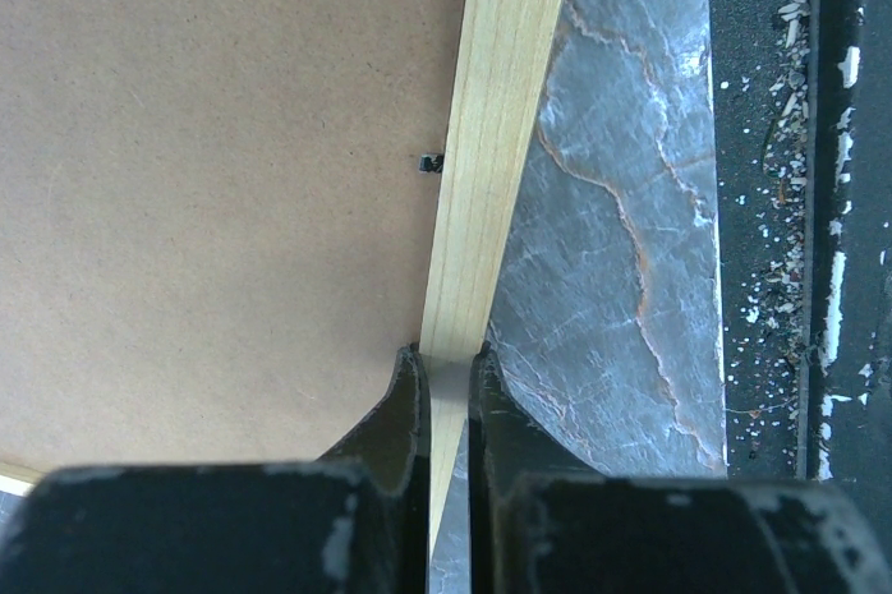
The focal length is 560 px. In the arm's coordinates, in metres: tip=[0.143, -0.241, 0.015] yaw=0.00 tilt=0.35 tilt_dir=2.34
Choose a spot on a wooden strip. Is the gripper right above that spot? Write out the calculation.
Wooden strip: pixel (510, 8)
Where the gripper would land: (460, 342)
Gap right in the image ≈ 0.010 m
Gap up in the image ≈ 0.086 m
Image right, in the arm's axes = (cos(yaw), sin(yaw)) = (cos(0.00), sin(0.00)) = (1.000, 0.000)
Image up, in the arm's axes = (-sin(yaw), cos(yaw)) = (0.000, 1.000)
Move = gap right · image right + gap up · image up = 0.010 · (1.000, 0.000) + 0.086 · (0.000, 1.000) = (0.010, 0.086) m
New position = tip + move = (0.143, -0.241) + (0.010, 0.086) = (0.153, -0.155) m
Distance to move = √(0.010² + 0.086²) = 0.087 m
Lined up (within 0.02 m)? 0.087 ≥ 0.02, so no
